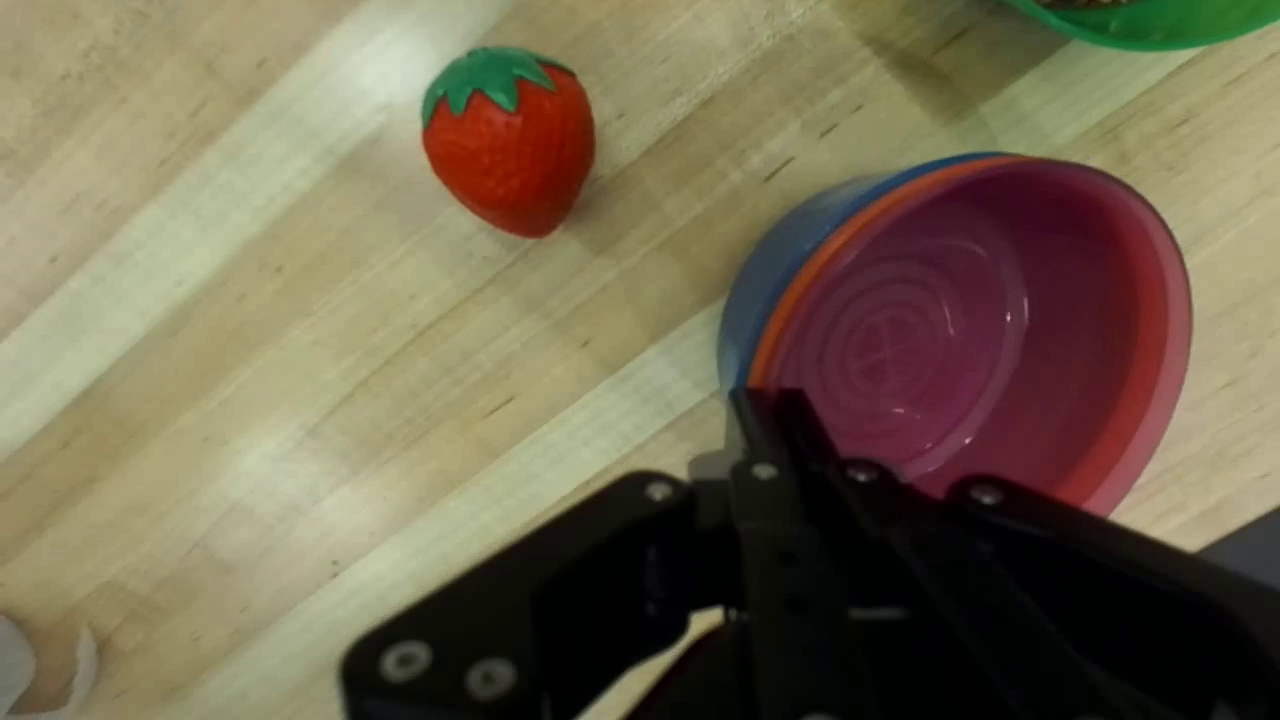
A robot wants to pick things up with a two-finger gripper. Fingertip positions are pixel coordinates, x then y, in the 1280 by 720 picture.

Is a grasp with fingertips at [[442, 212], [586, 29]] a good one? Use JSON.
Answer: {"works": true}

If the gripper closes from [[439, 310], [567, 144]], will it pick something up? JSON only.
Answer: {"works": false, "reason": "finger_hits_object"}

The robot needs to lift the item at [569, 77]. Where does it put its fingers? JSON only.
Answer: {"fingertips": [[425, 32], [610, 225]]}

